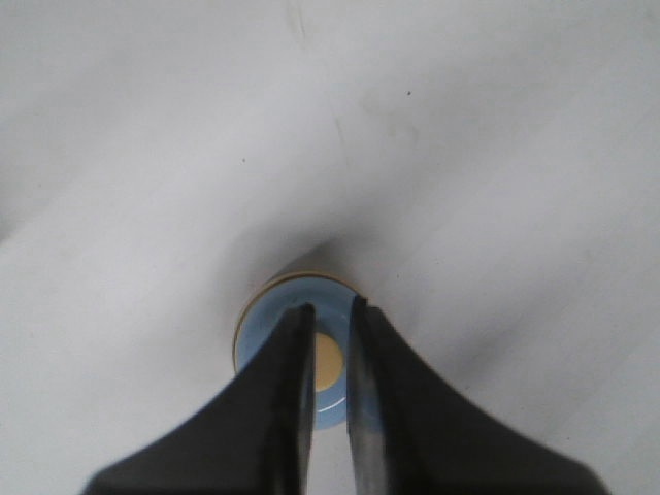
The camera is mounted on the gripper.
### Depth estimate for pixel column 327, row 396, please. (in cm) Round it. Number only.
18

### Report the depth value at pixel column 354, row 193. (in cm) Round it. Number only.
22

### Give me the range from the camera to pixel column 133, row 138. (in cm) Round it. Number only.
22

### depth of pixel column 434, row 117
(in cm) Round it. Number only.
23

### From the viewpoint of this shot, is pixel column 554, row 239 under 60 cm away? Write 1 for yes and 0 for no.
1

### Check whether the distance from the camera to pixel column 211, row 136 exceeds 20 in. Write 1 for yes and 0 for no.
0

